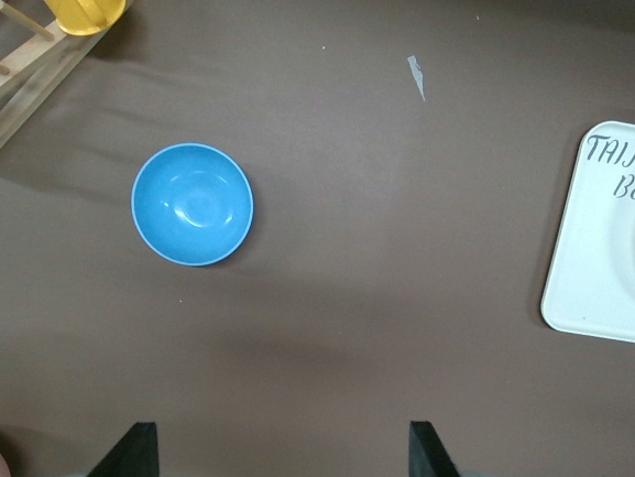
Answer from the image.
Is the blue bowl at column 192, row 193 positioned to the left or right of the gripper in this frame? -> Left
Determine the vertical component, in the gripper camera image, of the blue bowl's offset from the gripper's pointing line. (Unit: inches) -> Up 4.8in
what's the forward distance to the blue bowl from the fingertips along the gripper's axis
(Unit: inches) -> 14.1in
